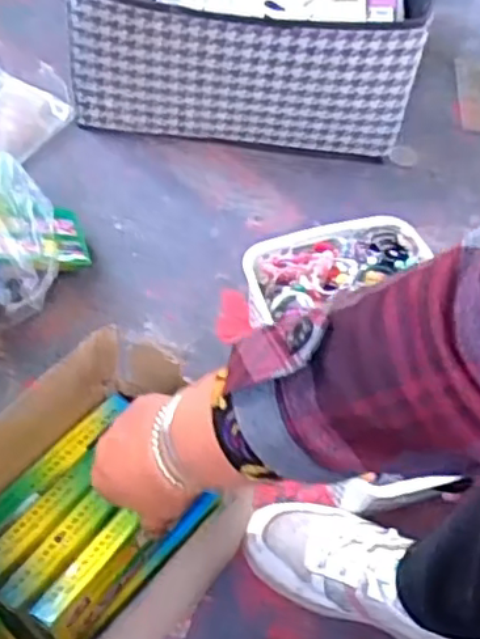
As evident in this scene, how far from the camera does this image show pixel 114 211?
0.965 metres

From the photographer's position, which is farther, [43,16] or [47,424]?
[43,16]

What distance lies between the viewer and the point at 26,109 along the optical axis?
3.450 feet

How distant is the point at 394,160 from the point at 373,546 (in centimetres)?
58.3

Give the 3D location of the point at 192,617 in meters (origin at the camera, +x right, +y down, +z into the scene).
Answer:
(-0.042, 0.265, 0.663)

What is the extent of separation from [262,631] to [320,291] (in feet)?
1.070

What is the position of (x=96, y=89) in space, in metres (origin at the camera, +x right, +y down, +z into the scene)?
(-0.179, -0.282, 0.998)

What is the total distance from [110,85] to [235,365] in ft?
2.253

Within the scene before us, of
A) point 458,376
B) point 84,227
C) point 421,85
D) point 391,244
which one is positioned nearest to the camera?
point 458,376

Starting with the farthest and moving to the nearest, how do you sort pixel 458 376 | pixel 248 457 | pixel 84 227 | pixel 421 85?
1. pixel 421 85
2. pixel 84 227
3. pixel 248 457
4. pixel 458 376

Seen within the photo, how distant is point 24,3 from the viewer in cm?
125.9

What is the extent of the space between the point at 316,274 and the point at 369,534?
0.264 metres

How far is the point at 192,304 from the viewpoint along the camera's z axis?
882 millimetres

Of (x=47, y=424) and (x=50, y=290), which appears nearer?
(x=47, y=424)

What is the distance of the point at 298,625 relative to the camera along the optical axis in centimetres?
67.1

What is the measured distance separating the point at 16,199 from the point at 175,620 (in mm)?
458

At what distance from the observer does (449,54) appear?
122.4 centimetres

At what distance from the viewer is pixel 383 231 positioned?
84.0 cm

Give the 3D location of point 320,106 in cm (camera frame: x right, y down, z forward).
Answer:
(9.7, -25.7, 99.5)

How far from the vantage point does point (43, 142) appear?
3.380ft

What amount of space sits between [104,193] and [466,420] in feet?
2.403

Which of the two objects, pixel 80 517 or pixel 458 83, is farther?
pixel 458 83

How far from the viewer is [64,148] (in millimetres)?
1032
